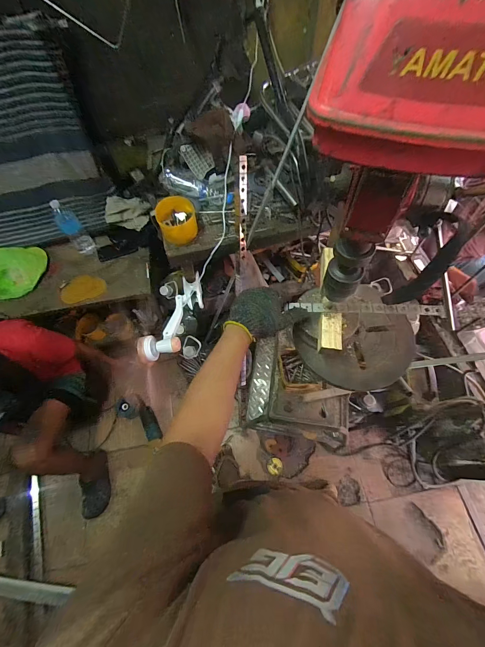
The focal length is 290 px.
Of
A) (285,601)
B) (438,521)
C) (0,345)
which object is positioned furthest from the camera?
(438,521)

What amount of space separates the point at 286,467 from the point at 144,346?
83.4 centimetres

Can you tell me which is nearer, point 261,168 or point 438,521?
point 261,168

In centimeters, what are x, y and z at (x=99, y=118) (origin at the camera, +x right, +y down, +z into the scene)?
(-51.5, -74.0, 103.5)

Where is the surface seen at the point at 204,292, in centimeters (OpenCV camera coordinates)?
(-14.8, -11.9, 112.0)

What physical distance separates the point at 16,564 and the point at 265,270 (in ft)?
4.584

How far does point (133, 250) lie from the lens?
126.1 cm

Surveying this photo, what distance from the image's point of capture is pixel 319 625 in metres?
0.178

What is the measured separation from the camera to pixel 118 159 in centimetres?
113.7

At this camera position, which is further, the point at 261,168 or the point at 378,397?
the point at 378,397

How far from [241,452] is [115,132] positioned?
1402 mm

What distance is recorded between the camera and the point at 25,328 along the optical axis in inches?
34.59

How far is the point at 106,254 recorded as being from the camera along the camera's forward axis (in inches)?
49.03

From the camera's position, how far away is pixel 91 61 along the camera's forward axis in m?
0.927

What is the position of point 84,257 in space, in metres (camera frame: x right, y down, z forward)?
(-0.674, -0.281, 1.227)

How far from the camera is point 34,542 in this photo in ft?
3.474

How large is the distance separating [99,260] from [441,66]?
1.309m

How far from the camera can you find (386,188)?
0.320m

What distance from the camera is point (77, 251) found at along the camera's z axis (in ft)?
4.008

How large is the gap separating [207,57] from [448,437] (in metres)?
1.654

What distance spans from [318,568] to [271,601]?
0.055 m

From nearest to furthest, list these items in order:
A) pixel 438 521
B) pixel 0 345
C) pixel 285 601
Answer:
1. pixel 285 601
2. pixel 0 345
3. pixel 438 521

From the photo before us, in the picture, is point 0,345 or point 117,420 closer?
point 0,345
